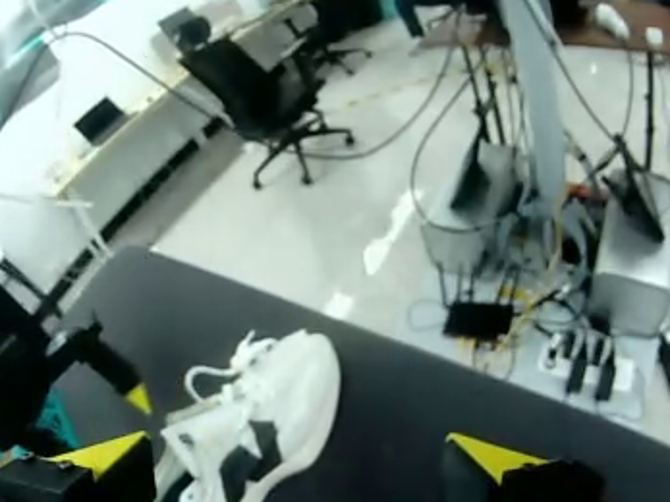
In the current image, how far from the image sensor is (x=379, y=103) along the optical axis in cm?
265.9

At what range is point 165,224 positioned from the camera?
2713 mm

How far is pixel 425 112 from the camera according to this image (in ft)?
7.695

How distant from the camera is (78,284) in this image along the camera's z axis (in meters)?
2.789

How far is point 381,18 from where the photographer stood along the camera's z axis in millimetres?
4259

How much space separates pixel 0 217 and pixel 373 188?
2622 millimetres

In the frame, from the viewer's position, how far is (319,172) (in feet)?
7.564

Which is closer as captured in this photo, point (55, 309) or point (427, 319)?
point (427, 319)

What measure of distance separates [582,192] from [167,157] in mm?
3218

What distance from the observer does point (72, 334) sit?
24.6cm

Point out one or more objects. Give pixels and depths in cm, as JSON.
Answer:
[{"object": "shoe", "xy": [251, 437], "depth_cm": 35.8}]

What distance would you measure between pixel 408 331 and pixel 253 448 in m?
0.934

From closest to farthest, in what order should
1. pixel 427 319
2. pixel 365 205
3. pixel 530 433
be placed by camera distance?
pixel 530 433
pixel 427 319
pixel 365 205

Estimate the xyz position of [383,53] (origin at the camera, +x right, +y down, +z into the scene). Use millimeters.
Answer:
(464, -1806, 3401)

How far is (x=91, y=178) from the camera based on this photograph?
283.6 centimetres

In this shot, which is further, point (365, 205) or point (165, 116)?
point (165, 116)

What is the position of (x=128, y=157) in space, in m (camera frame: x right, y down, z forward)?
(-1.709, -0.819, 3.051)

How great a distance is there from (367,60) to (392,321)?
2.781 meters
